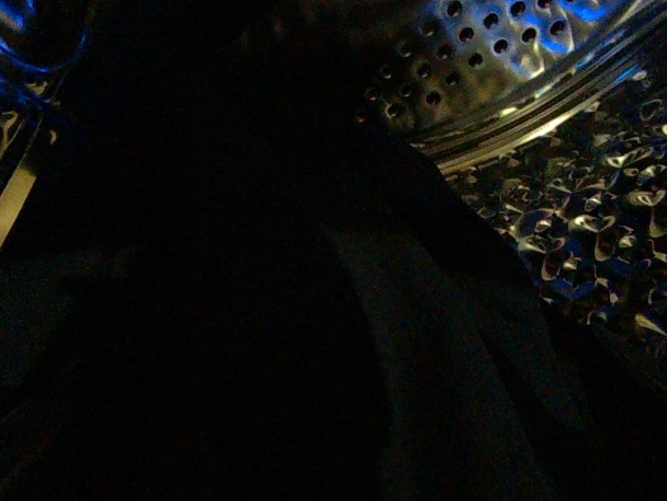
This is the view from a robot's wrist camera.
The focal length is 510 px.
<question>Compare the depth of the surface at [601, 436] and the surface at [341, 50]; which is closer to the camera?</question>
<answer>surface at [601, 436]</answer>
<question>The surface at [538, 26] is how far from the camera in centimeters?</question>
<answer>33.6</answer>
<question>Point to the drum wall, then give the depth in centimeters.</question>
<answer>[520, 32], 33.9 cm</answer>
